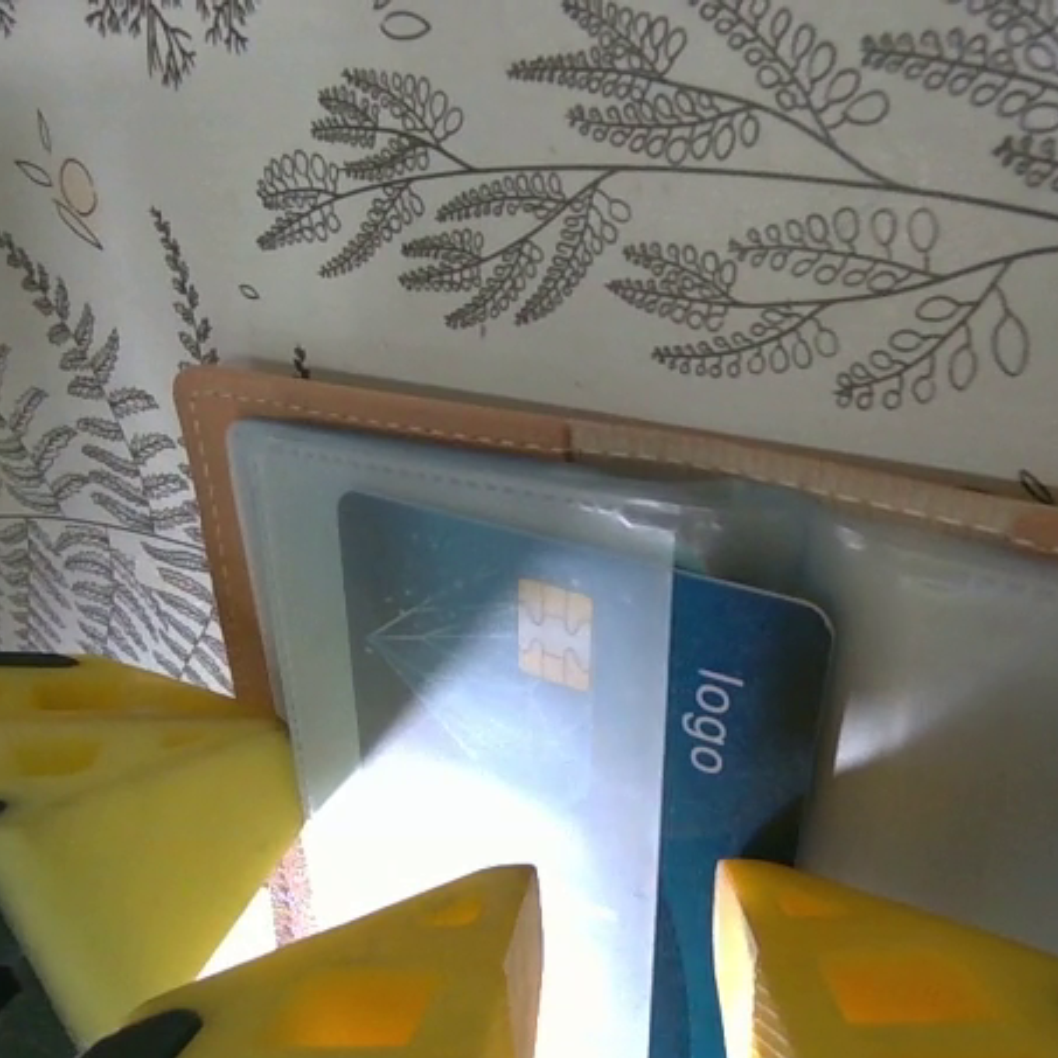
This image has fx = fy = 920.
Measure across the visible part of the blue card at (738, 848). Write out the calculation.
Actual span ≈ 1.4 cm
Endpoints: (661, 845), (793, 851)
Span in the image = √((793 − 661)² + (851 − 845)²) = 132 px
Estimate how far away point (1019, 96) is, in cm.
6.7
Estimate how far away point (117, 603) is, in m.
0.155
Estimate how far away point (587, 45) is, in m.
0.082
